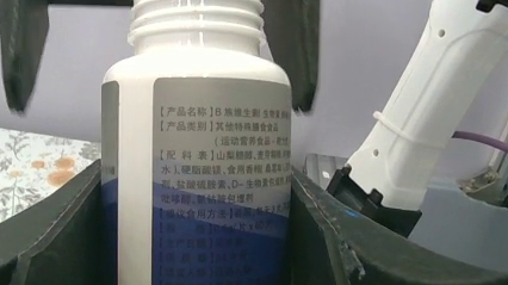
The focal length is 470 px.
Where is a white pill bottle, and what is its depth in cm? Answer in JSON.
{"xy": [196, 109], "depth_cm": 10.2}
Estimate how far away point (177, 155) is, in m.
0.10
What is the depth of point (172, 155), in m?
0.10
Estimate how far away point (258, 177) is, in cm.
10.6
